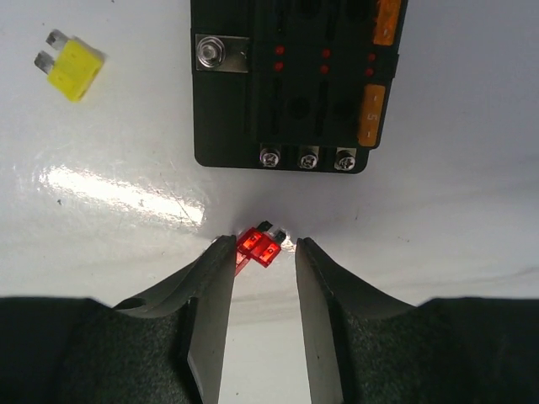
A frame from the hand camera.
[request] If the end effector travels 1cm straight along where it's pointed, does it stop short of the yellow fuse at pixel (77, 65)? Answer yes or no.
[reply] Yes
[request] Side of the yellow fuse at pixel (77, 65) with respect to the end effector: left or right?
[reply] Left
